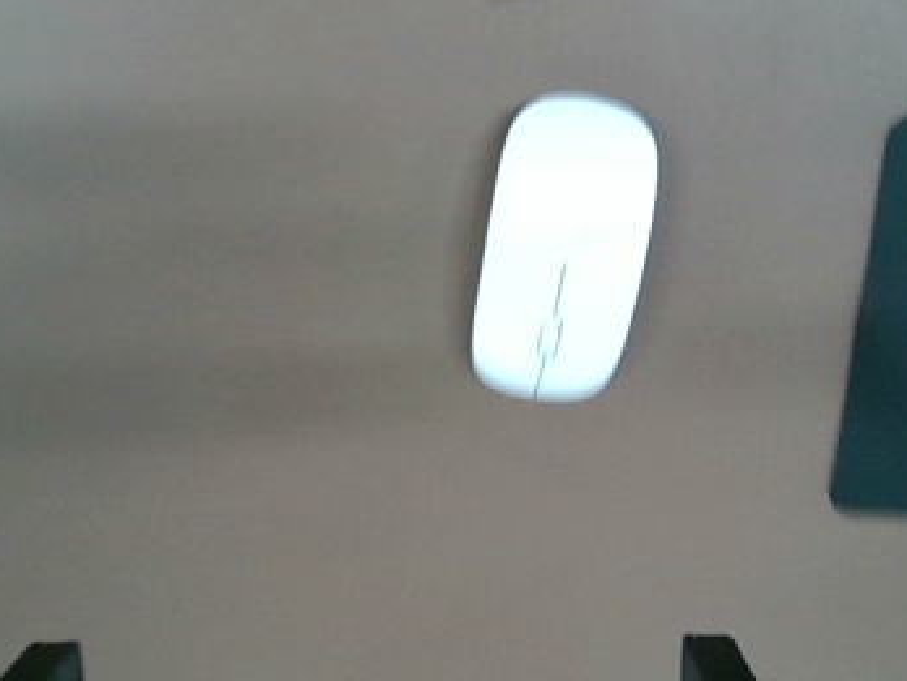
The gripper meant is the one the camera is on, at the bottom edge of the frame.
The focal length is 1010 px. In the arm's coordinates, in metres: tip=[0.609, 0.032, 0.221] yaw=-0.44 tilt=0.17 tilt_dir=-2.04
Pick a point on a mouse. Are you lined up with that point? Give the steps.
Mouse: pixel (574, 199)
Spot straight below the gripper: (426, 284)
Error right in the picture ≈ 0.055 m
Error up in the picture ≈ 0.034 m
Picture right, in the arm's axes = (cos(yaw), sin(yaw)) = (cos(-0.44), sin(-0.44)) = (0.905, -0.426)
Picture up, in the arm's axes = (-sin(yaw), cos(yaw)) = (0.426, 0.905)
Move = error right × picture right + error up × picture up = 0.055 × (0.905, -0.426) + 0.034 × (0.426, 0.905) = (0.064, 0.007) m
Goal = tip + move = (0.609, 0.032) + (0.064, 0.007) = (0.673, 0.039) m
Distance to move = √(0.064² + 0.007²) = 0.064 m
Lined up (within 0.02 m)? 0.064 ≥ 0.02, so no
